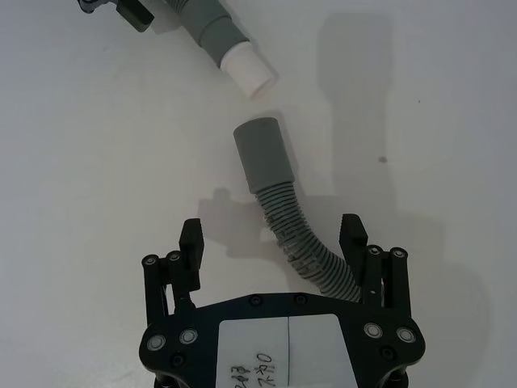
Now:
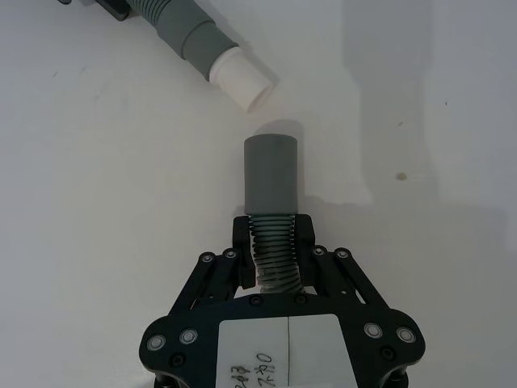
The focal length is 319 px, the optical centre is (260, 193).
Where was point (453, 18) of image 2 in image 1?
[426, 34]
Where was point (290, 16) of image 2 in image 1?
[295, 19]
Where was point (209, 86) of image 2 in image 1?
[219, 74]
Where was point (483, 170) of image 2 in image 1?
[446, 156]
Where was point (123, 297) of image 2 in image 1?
[130, 258]
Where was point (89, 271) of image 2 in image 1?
[98, 233]
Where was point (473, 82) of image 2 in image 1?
[440, 86]
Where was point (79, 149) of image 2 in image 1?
[95, 121]
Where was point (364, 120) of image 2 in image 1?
[353, 110]
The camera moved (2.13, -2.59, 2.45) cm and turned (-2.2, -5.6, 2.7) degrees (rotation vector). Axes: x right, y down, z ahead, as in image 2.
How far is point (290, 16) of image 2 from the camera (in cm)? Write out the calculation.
Match in image 1: (295, 19)
Lens distortion: small
Corrected for the turn = (295, 19) rotated by (2.2, 5.6, -2.7) degrees = (319, -2)
Parallax in x = 319 - 290 = 29 px
Pixels from centre = 319 - 260 = 59 px
Depth = (focal length × move right - pixels from centre × move ahead) / parallax = (319 × 2.13 - 59 × 2.45) / 29 = (679.47 - 144.55) / 29 = 534.92 / 29 = 18.4 cm
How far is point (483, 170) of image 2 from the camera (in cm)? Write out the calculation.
Match in image 1: (446, 156)
Lens distortion: small
Corrected for the turn = (446, 156) rotated by (2.2, 5.6, -2.7) degrees = (489, 131)
Parallax in y = 131 - 170 = -39 px
Pixels from centre = 131 - 193 = -62 px
Depth = (focal length × move down - pixels from centre × move ahead) / parallax = (319 × (-2.59) - (-62) × 2.45) / (-39) = (-826.21 - (-151.9)) / (-39) = -674.31 / (-39) = 17.3 cm
